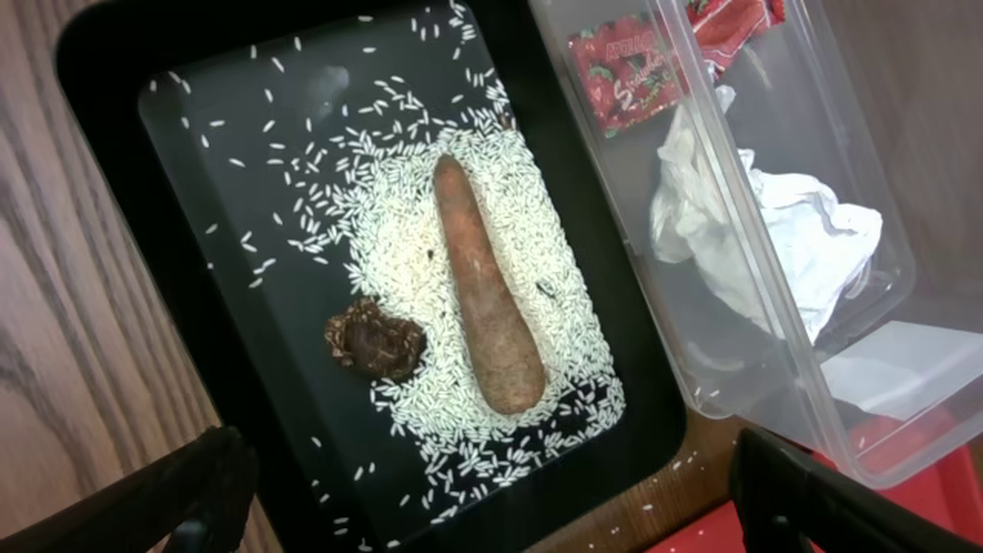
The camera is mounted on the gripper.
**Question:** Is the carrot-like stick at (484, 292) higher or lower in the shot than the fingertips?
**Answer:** Higher

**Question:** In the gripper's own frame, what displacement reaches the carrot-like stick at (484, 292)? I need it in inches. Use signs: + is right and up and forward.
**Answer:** [-0.1, -1.4, 5.3]

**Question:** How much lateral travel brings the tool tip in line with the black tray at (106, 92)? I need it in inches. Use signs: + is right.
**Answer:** -6.7

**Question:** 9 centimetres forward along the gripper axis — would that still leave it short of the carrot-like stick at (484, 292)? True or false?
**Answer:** True

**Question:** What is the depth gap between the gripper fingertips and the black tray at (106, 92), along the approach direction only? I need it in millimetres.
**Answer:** 161

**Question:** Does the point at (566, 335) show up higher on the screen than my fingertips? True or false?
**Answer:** True

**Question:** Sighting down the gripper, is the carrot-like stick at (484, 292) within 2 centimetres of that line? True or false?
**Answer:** False

